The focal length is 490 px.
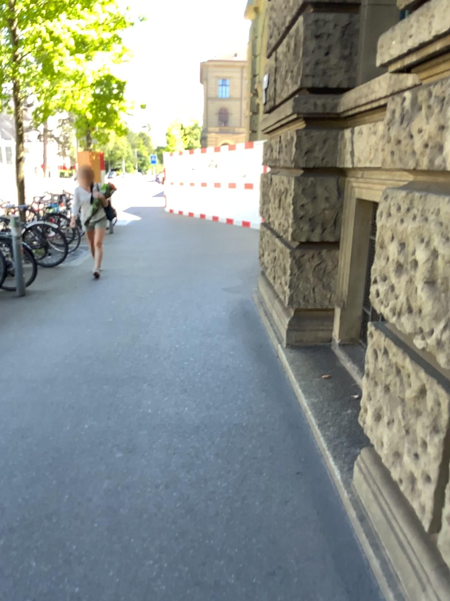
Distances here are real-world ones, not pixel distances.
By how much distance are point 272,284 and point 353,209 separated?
1426 mm

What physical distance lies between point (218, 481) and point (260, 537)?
406mm

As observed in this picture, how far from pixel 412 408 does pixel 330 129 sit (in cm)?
230

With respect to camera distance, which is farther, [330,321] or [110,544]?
[330,321]

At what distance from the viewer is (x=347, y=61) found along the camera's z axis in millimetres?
3256

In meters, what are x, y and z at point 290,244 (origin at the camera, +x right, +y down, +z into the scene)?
(0.47, -0.40, 3.58)

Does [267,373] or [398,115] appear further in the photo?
[267,373]

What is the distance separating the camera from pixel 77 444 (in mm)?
2627

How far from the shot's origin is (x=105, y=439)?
267 cm

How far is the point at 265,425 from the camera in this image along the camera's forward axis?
2.79 meters

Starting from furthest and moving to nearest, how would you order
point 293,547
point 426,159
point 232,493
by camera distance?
1. point 232,493
2. point 293,547
3. point 426,159

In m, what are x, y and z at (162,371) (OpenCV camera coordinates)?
(-0.46, 0.52, 3.57)

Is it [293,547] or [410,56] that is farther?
[293,547]

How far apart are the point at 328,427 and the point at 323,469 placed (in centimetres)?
29

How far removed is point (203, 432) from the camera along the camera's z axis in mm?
2730

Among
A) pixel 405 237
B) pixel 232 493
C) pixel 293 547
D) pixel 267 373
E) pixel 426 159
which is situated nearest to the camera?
pixel 426 159

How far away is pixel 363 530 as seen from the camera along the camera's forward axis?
1.89 meters

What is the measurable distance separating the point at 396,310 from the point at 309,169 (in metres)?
2.03

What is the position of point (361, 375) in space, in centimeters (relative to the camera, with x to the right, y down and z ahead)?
(87, 49, 318)

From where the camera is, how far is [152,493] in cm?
222

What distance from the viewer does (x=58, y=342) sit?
4.21 m

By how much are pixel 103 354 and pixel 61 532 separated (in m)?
2.01

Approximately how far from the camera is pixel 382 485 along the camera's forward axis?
1817 mm
